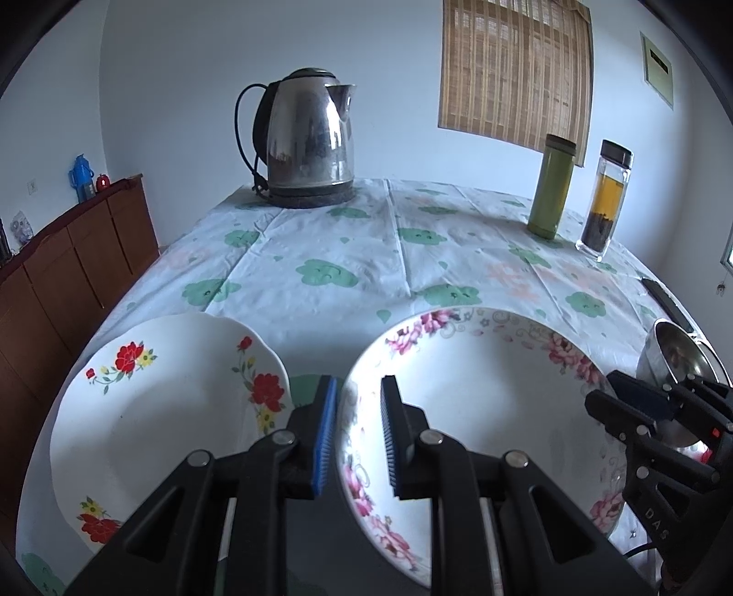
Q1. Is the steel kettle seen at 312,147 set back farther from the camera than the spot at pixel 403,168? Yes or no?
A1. No

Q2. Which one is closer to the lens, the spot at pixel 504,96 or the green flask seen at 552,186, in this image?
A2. The green flask seen at 552,186 is nearer the lens.

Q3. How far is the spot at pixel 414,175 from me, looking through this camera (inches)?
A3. Its depth is about 61.7 in.

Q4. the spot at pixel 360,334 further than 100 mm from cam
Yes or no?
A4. Yes

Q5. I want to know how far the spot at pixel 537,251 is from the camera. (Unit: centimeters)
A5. 34.4 cm.

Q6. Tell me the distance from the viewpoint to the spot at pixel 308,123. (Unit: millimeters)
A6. 370 mm from the camera.

